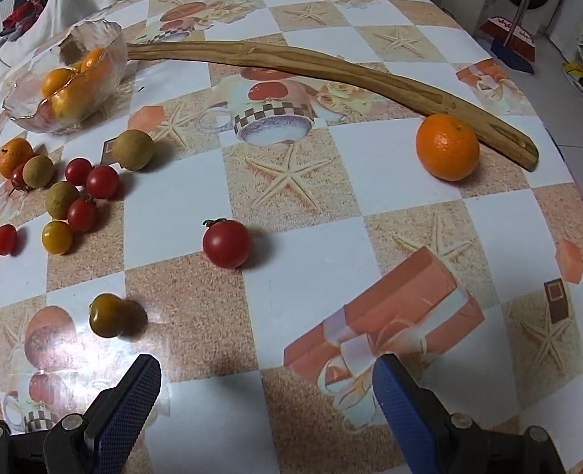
Is the counter at (297, 255) at less than 30 cm from the camera?
Yes.

Distance of the red cherry tomato at (226, 243) relative to the spot at pixel (295, 365)? Give it in cm. Just the number.
6.3

Kindly provide the distance between the spot at pixel (185, 58) and the counter at (297, 255). Give it in cm. Just the number.
19.6

Identify the one closer to the camera: the spot at pixel (185, 58) or the spot at pixel (459, 336).
spot at pixel (459, 336)

What's the depth of the red cherry tomato at (226, 243) in this frame? Give it in cm. Just the number.
13.3

What's the depth of the spot at pixel (295, 365) in this frame? Give it in cm. Just the number.
13.0

Work out which of the spot at pixel (423, 213) and the spot at pixel (231, 337) is closer to the camera.
spot at pixel (231, 337)

I want to know how far the spot at pixel (423, 213) is from the spot at pixel (459, 336). Give it in cm. Just the number.
6.7

